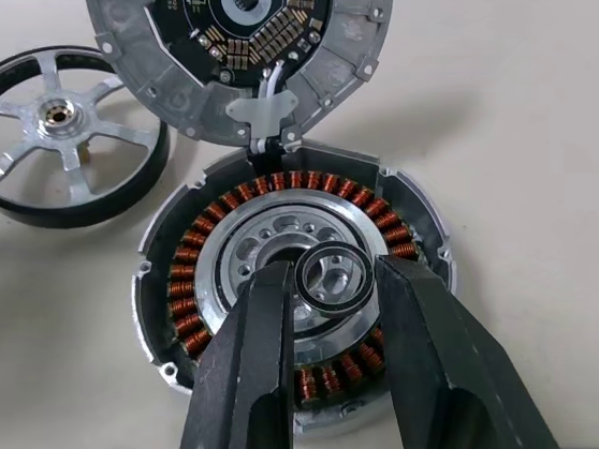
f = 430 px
What's the distance from my viewpoint to the motor housing located at 250,235? No need to be exact. Tell me briefly.
Around 5 in.
Tell me the distance from the camera to the spot at pixel 458,174. No need to be exact. Tell me briefly.
The camera is 7 in from the spot at pixel 458,174.
So is the spot at pixel 275,117 further from the camera than 4 in, would you say? Return a boolean.
true
How much distance lies between the motor housing located at 250,235 and the spot at pixel 179,11, point to point? No need to be exact. Tell me briefly.
My estimate is 3 in.
dist the spot at pixel 458,174 to the spot at pixel 8,61? No need to be exact. Tell me briefly.
Somewhere around 8 in.
So how much further back is the spot at pixel 179,11 than the spot at pixel 319,304, then? No need to be exact. Tell me briefly.
About 1 in further away.
How far is the spot at pixel 8,61 from me, looking through this camera? No need to be exact. Tell me briefly.
I'd estimate 7 in.
Find which of the spot at pixel 499,118 and the spot at pixel 13,375 lies farther from the camera. Tell me briefly.
That's the spot at pixel 499,118.
